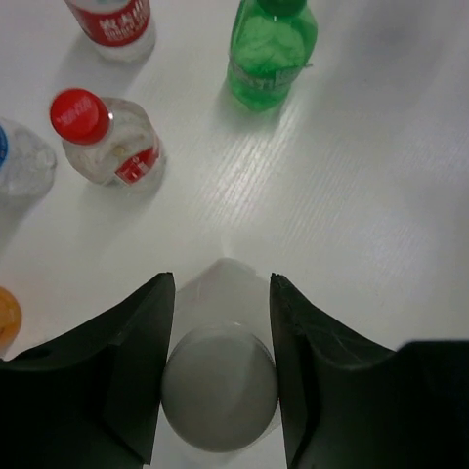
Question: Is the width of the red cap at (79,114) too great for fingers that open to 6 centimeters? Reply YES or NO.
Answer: NO

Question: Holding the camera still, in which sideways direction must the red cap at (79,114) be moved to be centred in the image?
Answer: Right

